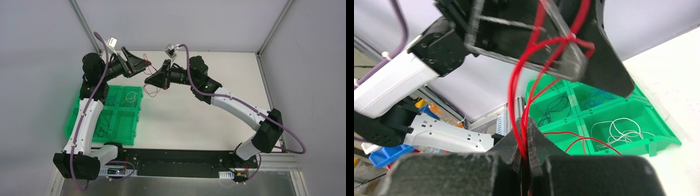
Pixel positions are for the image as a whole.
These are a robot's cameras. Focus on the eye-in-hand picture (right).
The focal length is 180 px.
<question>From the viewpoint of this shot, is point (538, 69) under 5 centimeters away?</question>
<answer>Nope.</answer>
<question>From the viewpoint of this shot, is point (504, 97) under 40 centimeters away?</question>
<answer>Nope.</answer>
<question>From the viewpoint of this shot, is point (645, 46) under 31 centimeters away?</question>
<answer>Nope.</answer>
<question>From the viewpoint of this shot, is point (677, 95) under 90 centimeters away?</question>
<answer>Yep.</answer>
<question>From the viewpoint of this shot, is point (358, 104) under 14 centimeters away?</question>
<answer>Nope.</answer>
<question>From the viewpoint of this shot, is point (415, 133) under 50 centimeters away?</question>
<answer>Yep.</answer>
